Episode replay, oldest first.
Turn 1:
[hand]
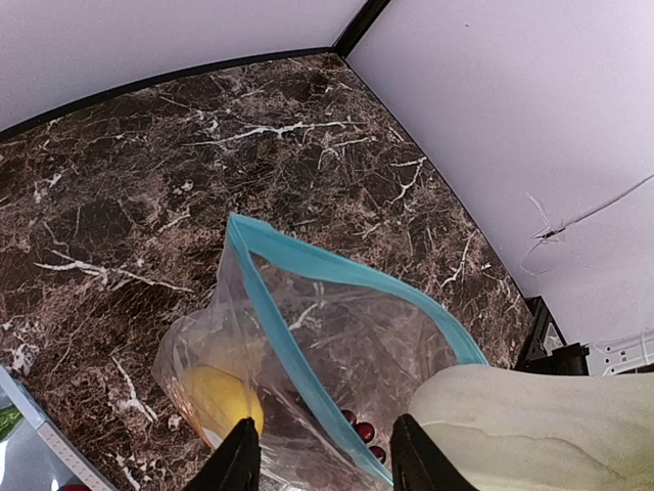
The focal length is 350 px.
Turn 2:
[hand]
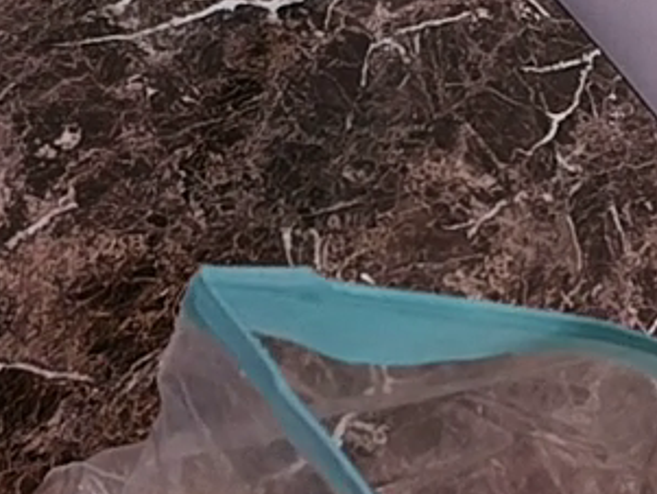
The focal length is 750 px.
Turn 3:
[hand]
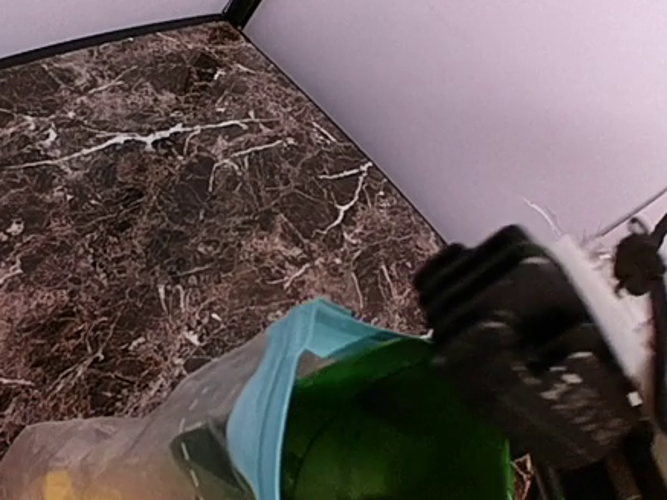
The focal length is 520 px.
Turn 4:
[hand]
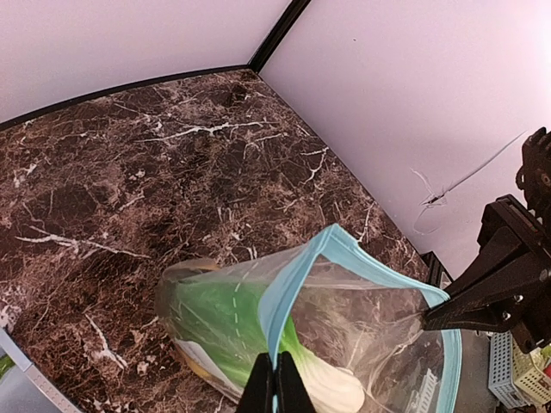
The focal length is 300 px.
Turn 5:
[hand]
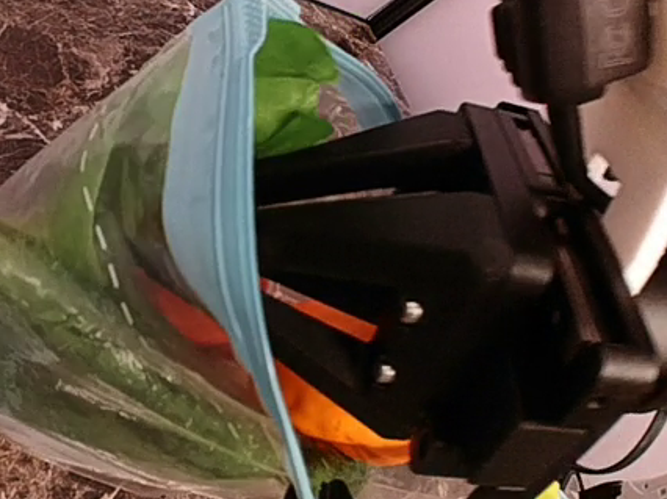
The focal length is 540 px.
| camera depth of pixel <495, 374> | 3.9 in |
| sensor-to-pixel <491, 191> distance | 4.2 in |
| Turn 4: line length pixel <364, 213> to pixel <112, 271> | 20.5 in |
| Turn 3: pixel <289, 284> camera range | 19.1 in |
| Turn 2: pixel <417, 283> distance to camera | 16.7 in |
